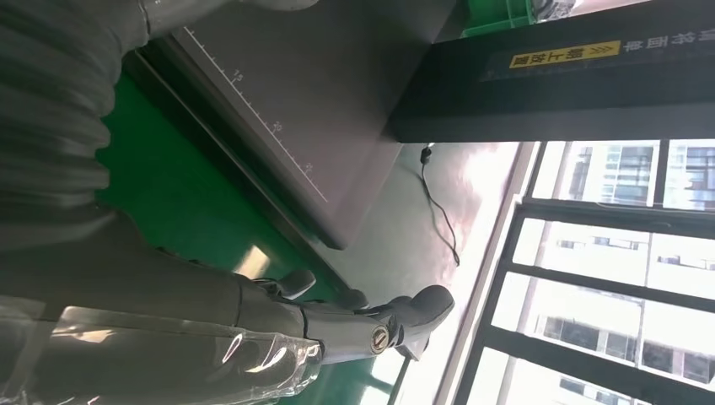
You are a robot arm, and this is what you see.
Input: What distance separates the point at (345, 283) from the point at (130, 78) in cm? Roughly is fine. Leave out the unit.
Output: 27
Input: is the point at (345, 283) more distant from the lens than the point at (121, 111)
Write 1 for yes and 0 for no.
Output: 1
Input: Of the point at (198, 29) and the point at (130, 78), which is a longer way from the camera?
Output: point at (130, 78)
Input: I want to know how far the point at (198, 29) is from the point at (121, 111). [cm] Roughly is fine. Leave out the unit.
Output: 9
